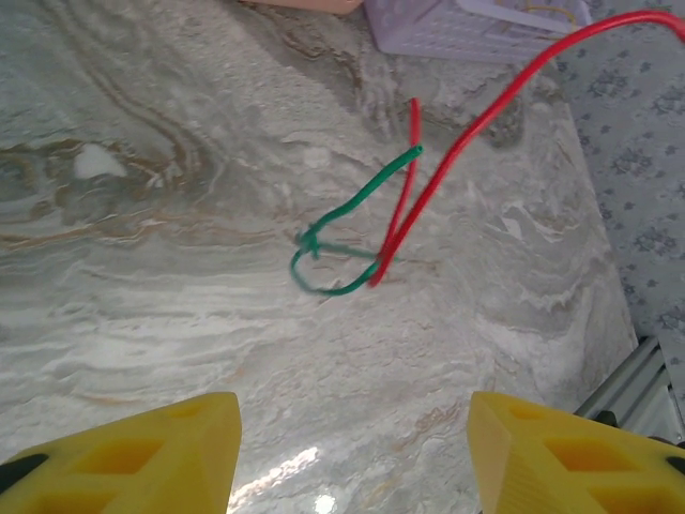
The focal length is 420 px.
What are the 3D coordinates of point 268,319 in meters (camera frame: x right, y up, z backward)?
(-0.046, -0.036, -0.243)

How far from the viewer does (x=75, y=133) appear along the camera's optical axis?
0.20 meters

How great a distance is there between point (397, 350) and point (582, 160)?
16.99 inches

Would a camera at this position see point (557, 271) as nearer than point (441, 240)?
No

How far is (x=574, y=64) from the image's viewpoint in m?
0.61

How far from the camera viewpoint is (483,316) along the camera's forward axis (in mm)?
366

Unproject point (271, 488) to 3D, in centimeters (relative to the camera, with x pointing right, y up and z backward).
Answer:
(-4.1, -12.5, -22.5)

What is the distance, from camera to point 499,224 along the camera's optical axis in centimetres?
40.7

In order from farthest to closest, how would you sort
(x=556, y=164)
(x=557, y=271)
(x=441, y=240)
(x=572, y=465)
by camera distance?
(x=556, y=164), (x=557, y=271), (x=441, y=240), (x=572, y=465)

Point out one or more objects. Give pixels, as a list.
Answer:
- short green cable [349, 206]

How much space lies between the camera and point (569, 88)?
62.6 cm

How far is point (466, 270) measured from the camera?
0.36 meters

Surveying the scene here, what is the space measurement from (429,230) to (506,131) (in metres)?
0.19

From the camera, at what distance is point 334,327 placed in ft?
0.89

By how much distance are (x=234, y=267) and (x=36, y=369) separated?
0.330 ft

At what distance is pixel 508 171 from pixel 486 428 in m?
0.40

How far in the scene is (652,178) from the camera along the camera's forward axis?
0.57 meters

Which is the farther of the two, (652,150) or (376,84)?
(652,150)
